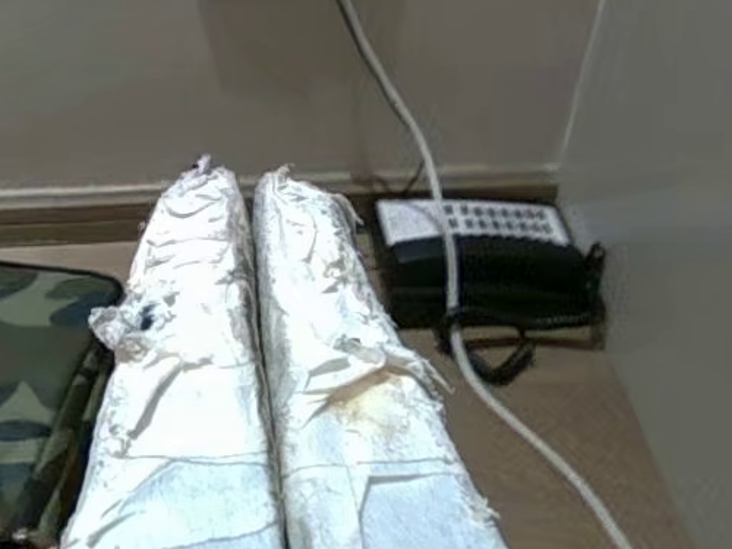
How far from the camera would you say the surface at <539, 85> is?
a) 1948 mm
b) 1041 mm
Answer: b) 1041 mm
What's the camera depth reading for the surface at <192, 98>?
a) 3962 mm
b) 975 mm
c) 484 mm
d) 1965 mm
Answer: b) 975 mm
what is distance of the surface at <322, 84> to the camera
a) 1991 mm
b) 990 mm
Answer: b) 990 mm
